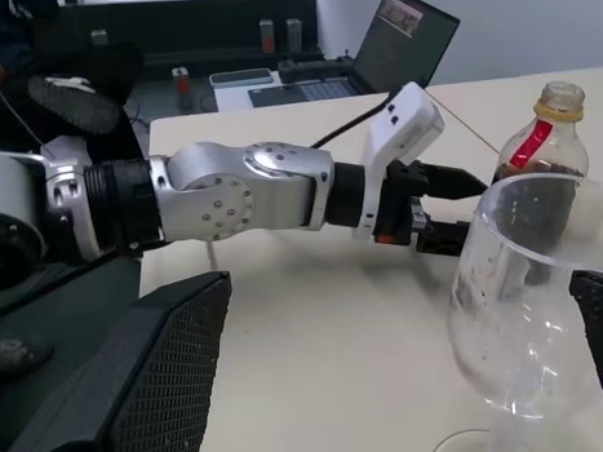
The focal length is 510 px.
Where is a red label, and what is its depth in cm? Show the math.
Position in the image: (542, 129)
Edges: (516, 167), (546, 123)
Apparent size = √((546 - 516)² + (167 - 123)²) = 53 px
Physical size ≈ 3.7 cm
Distance from the camera = focal length · physical size / apparent size = 510 · 3.7 / 53 = 35.6 cm
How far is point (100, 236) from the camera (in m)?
0.314
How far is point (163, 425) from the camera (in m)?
0.070
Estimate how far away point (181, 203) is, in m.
0.320
